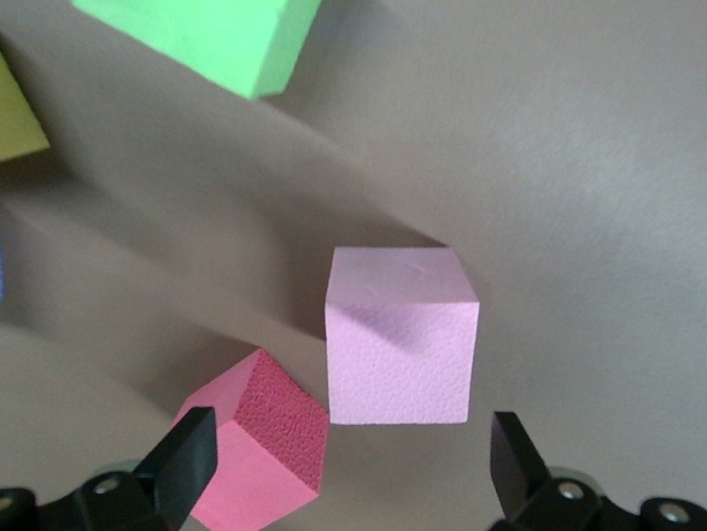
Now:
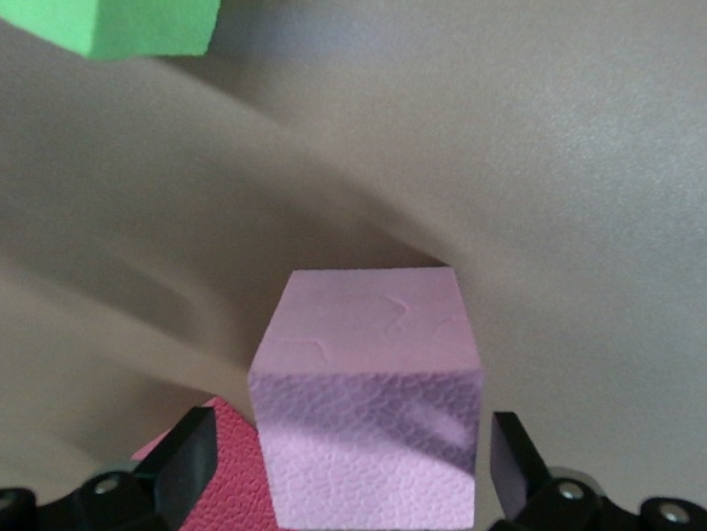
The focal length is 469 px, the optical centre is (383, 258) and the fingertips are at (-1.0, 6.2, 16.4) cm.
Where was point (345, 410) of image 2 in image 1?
[388, 329]
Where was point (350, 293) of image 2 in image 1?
[381, 261]
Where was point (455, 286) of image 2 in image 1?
[455, 258]
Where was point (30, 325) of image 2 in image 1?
[119, 288]
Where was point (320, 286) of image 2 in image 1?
[358, 257]
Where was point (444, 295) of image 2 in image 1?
[448, 263]
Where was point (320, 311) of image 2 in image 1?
[363, 271]
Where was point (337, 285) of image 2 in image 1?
[370, 256]
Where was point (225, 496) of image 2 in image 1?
[274, 416]
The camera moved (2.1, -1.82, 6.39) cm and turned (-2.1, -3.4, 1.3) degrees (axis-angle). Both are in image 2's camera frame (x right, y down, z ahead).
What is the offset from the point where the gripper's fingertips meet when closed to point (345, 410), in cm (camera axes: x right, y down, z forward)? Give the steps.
Same point in image 1: (388, 329)
Lens distortion: small
Without the rotation = (388, 329) rotated by (2.1, 3.4, -1.3) degrees = (417, 311)
Parallax in y = 311 − 410 = -99 px
Pixels from centre = 311 − 258 = 53 px
Depth = (focal length × move down − pixels from centre × move ahead) ÷ parallax = (469 × (-1.82) − 53 × 6.39) ÷ (-99) = (-853.58 − 338.67) ÷ (-99) = -1192.25 ÷ (-99) = 12.0 cm
Right of the camera = (x − centre x) × depth ÷ focal length = (345 − 383) × 12.0 ÷ 469 = -1.0 cm
Down from the camera = (y − centre y) × depth ÷ focal length = (410 − 258) × 12.0 ÷ 469 = 3.9 cm
From the fingertips = (right, down, depth) − fingertips = (-1.0, 3.9, 12.0) − (-1.0, 6.2, 16.4) = (0.0, -2.3, -4.4) cm
Between the fingers? no
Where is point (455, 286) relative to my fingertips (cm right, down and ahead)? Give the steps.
Same point in image 1: (455, 258)
Lens distortion: small
Without the rotation = (455, 258) rotated by (2.1, 3.4, -1.3) degrees = (484, 239)
Parallax in y = 239 − 286 = -47 px
Pixels from centre = 239 − 258 = -19 px
Depth = (focal length × move down − pixels from centre × move ahead) ÷ parallax = (469 × (-1.82) − (-19) × 6.39) ÷ (-47) = (-853.58 − (-121.41)) ÷ (-47) = -732.17 ÷ (-47) = 15.6 cm
Right of the camera = (x − centre x) × depth ÷ focal length = (455 − 383) × 15.6 ÷ 469 = 2.4 cm
Down from the camera = (y − centre y) × depth ÷ focal length = (286 − 258) × 15.6 ÷ 469 = 0.9 cm
From the fingertips = (right, down, depth) − fingertips = (2.4, 0.9, 15.6) − (-1.0, 6.2, 16.4) = (3.4, -5.3, -0.8) cm
Between the fingers? no
